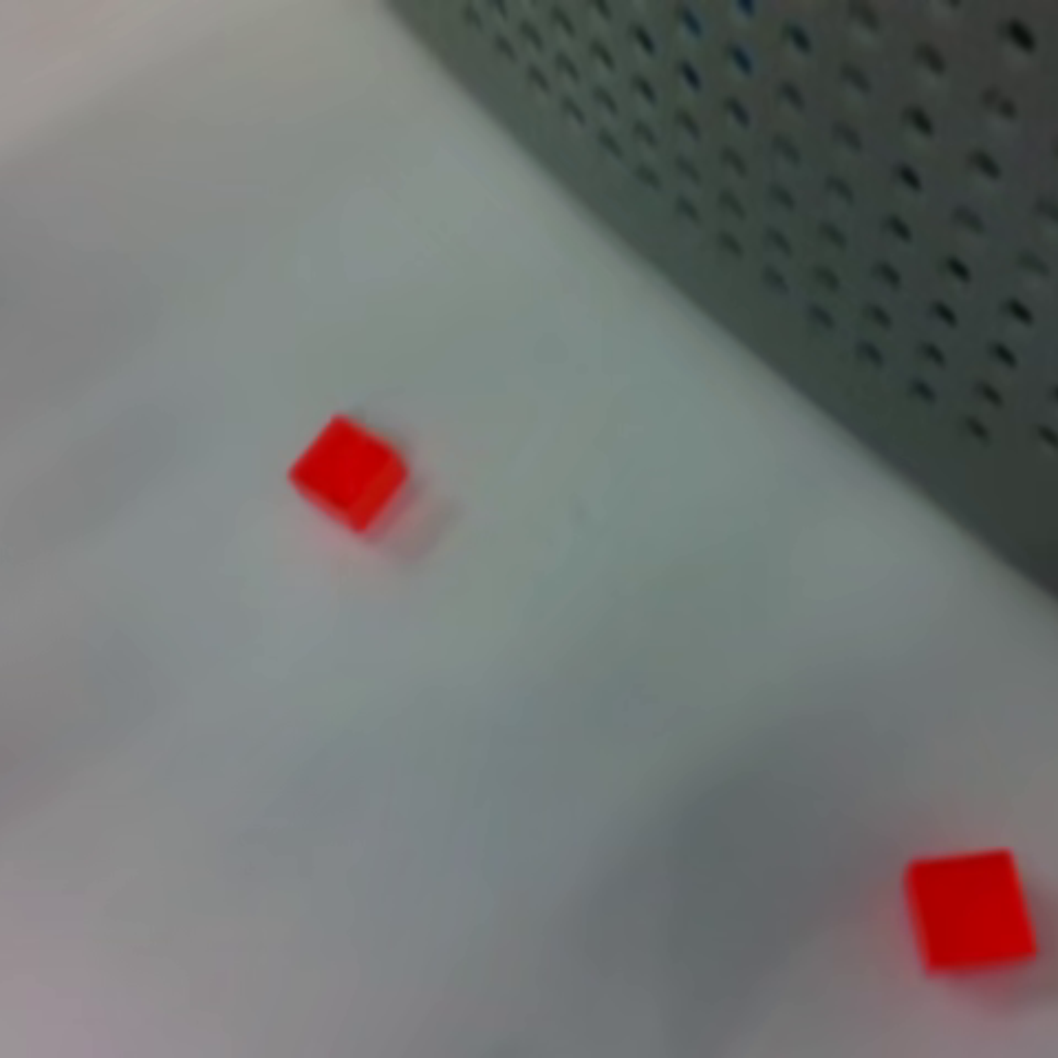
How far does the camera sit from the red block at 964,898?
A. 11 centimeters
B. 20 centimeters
B
